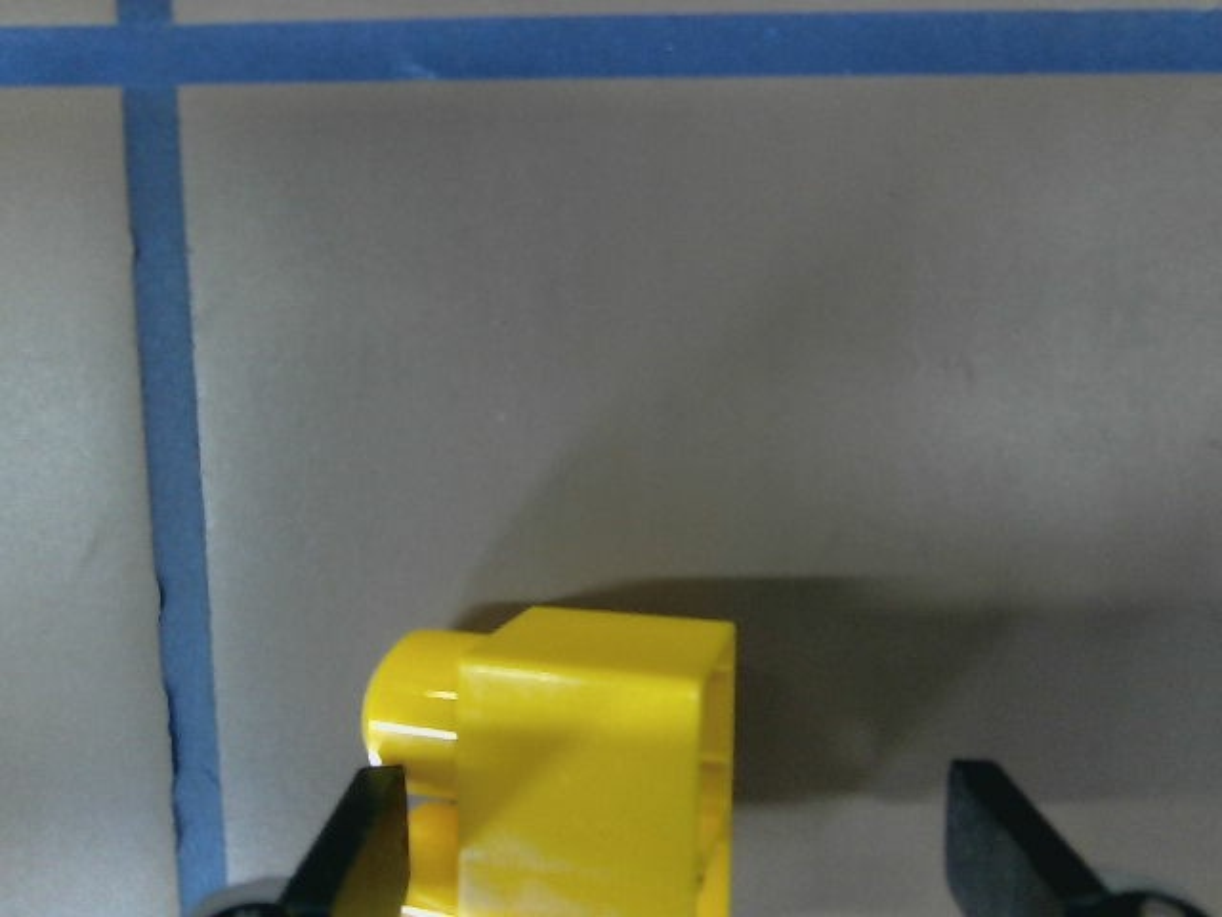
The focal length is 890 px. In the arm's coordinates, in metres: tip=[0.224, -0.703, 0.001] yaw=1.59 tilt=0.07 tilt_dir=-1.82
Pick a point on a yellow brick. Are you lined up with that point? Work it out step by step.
Yellow brick: pixel (573, 767)
Where the gripper would land: (684, 779)
Error right in the picture ≈ -0.017 m
Error up in the picture ≈ 0.015 m
Picture right, in the arm's axes = (cos(yaw), sin(yaw)) = (cos(1.59), sin(1.59)) = (-0.019, 1.000)
Picture up, in the arm's axes = (-sin(yaw), cos(yaw)) = (-1.000, -0.019)
Move = error right × picture right + error up × picture up = -0.017 × (-0.019, 1.000) + 0.015 × (-1.000, -0.019) = (-0.015, -0.017) m
Target = tip + move = (0.224, -0.703) + (-0.015, -0.017) = (0.209, -0.720) m
Length of the move = √((-0.015)² + (-0.017)²) = 0.023 m
Lined up (within 0.02 m)? 0.023 ≥ 0.02, so no
